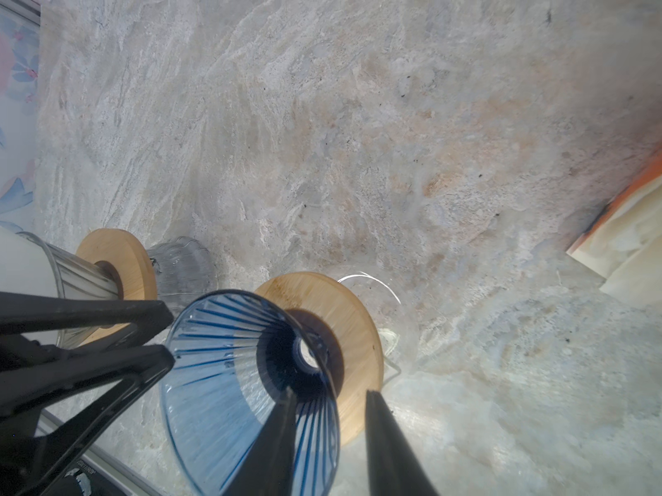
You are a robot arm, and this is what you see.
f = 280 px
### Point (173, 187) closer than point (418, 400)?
no

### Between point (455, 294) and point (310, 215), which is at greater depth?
point (310, 215)

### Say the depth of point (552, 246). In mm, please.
219 millimeters

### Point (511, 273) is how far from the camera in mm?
229 millimeters

